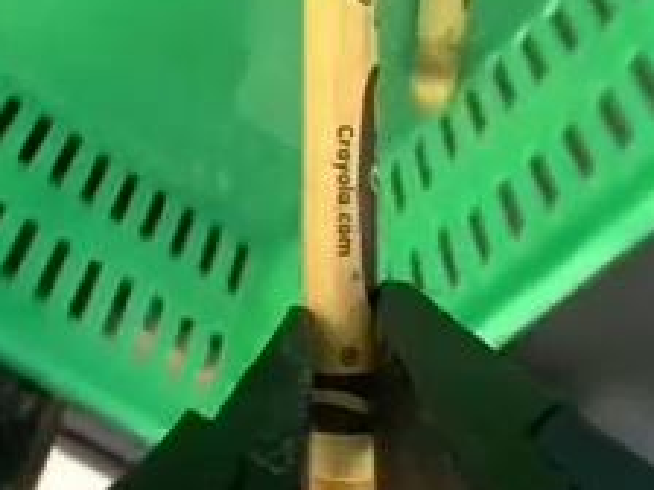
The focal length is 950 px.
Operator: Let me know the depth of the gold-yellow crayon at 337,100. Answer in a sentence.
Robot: That's 4.3 in.
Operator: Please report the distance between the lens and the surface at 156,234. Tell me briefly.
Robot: Depth: 7.5 in.
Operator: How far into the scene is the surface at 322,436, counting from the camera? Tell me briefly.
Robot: Somewhere near 4.1 in.
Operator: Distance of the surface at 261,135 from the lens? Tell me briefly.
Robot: About 7.6 in from the camera.
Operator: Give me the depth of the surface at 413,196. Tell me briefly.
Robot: 7.0 in.
